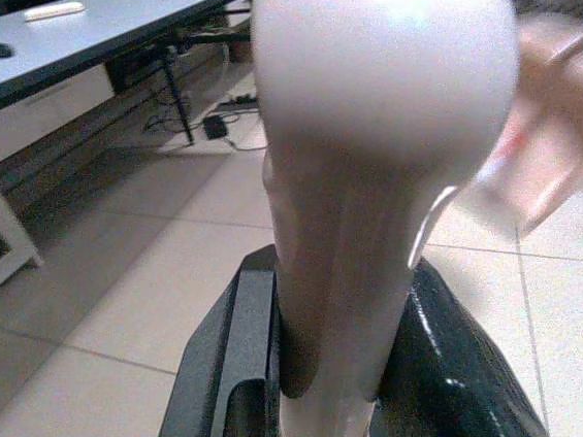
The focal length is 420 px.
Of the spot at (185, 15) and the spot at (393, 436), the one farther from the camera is the spot at (185, 15).
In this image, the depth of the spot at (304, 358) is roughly 68 mm.
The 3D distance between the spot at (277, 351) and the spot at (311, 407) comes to 20 mm.
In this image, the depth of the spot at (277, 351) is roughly 64 mm.
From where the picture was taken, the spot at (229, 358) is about 62 mm away.
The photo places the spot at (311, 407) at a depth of 76 mm.
